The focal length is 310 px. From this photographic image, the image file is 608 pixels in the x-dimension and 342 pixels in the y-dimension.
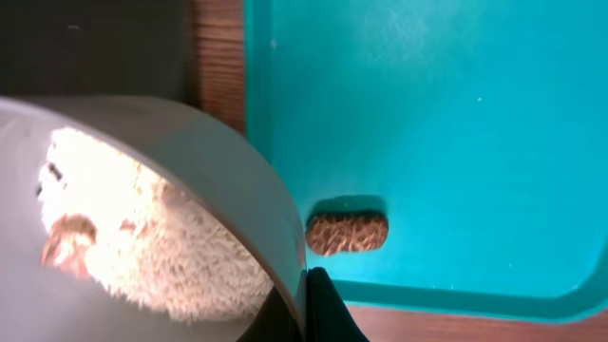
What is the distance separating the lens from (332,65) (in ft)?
0.732

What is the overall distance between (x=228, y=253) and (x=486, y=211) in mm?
218

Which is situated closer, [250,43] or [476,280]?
[250,43]

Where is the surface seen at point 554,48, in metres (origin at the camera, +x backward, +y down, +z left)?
(-0.206, -0.083, -0.168)

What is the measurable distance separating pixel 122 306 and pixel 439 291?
253 millimetres

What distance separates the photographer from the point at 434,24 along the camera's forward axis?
0.682ft

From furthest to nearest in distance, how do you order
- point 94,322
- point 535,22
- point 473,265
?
point 473,265 → point 535,22 → point 94,322

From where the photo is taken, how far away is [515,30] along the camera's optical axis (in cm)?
20.5

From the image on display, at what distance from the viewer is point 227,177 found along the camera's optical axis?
0.079m

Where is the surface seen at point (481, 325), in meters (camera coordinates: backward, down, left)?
(-0.287, 0.144, -0.165)

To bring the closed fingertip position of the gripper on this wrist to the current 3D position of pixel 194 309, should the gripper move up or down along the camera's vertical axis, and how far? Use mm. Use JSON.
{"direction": "down", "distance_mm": 25}

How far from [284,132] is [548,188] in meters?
0.210

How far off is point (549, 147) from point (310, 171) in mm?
181

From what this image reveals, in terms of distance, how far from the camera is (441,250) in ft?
0.868

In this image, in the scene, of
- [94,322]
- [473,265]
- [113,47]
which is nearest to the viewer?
[94,322]

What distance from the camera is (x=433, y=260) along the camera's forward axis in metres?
0.268

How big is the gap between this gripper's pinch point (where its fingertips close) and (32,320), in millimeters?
100

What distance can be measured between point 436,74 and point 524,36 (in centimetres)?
6.0

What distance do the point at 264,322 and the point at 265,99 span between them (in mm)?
193

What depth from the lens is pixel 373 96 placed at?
0.747ft

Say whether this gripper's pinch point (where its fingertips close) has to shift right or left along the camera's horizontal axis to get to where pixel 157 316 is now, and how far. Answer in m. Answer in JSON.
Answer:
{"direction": "left", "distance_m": 0.064}

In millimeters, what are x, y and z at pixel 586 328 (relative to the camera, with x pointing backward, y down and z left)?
(-277, 141, -255)

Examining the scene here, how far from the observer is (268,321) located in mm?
61

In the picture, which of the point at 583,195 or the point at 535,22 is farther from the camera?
the point at 583,195

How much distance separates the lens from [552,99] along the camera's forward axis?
216 millimetres

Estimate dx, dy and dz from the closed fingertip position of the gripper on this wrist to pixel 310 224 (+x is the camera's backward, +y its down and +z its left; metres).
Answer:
(-0.162, 0.010, -0.005)
